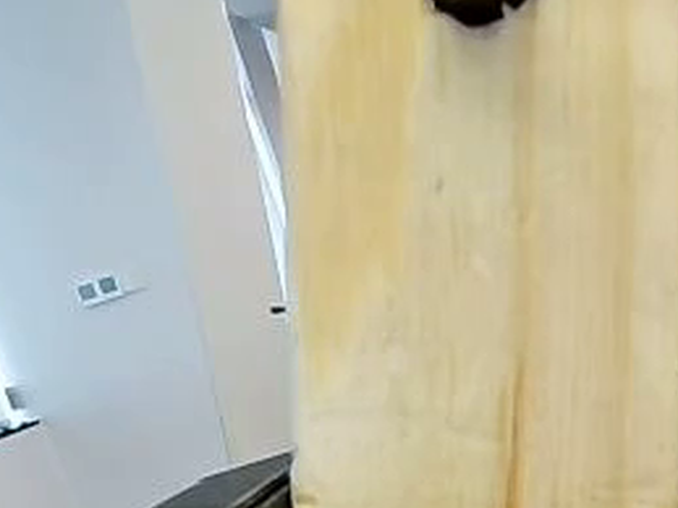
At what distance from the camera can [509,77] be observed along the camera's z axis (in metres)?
0.080

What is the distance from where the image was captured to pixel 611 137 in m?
0.077

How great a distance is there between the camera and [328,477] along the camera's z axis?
0.260 ft

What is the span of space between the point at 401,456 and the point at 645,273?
0.030 m

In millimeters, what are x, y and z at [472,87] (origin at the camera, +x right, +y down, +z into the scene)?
(13, -16, 81)

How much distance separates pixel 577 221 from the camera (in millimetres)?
77

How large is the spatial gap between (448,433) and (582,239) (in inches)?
0.91

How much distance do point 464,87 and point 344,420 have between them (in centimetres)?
3.4

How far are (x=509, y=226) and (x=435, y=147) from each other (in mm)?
10

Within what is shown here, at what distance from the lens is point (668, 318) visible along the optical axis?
75mm

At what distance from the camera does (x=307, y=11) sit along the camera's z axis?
0.086m

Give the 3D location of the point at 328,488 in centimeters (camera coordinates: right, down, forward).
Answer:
(-0.1, 2.3, 7.9)

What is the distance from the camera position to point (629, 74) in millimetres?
77

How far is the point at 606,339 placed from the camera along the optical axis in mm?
75

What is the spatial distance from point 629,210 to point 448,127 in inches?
0.76

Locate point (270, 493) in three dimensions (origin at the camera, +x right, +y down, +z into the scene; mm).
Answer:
(-7, 23, 78)

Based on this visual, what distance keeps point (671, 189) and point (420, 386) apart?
0.103 ft

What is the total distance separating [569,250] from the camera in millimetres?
77
